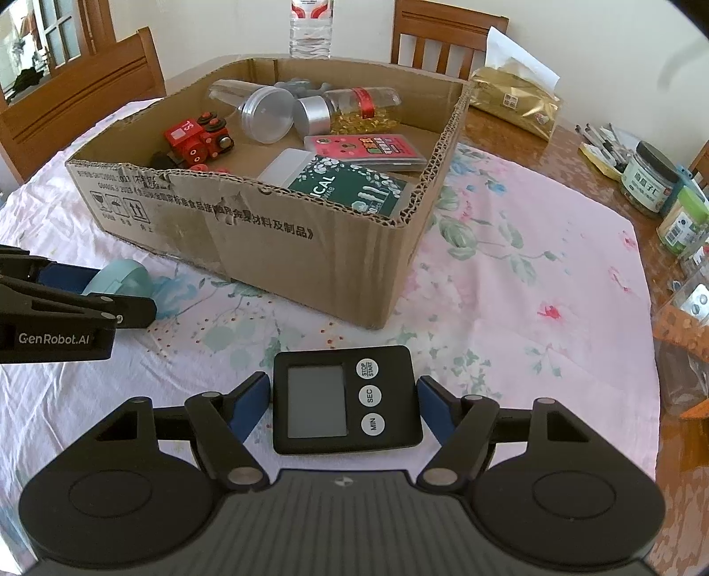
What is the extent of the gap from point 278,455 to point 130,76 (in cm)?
73.1

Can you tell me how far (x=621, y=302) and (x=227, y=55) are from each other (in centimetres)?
84.4

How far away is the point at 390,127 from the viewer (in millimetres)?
277

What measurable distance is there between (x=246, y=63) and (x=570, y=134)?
0.480 m

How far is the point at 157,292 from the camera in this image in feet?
0.624

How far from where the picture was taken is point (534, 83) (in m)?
0.304

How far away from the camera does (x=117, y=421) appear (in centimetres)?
6.8

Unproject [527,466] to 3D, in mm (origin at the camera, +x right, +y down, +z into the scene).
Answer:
(37, 33, 53)

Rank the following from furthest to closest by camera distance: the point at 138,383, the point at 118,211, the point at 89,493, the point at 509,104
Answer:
the point at 509,104
the point at 118,211
the point at 138,383
the point at 89,493

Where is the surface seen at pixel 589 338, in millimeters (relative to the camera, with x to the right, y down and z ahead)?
(164, 23, 175)

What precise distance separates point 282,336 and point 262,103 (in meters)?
0.194

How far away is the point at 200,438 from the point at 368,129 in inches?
11.00

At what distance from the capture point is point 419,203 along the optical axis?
0.125 metres

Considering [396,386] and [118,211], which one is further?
[118,211]

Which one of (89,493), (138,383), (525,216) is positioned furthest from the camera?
(525,216)

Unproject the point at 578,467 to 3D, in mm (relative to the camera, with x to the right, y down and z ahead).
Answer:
(49, 34, 49)

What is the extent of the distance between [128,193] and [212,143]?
98 millimetres

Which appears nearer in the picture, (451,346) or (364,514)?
(364,514)

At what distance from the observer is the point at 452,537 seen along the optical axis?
0.040 meters

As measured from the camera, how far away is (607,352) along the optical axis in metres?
0.168

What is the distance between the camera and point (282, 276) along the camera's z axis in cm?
16.4

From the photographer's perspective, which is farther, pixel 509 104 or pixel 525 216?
pixel 509 104

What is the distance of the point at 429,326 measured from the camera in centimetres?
17.9
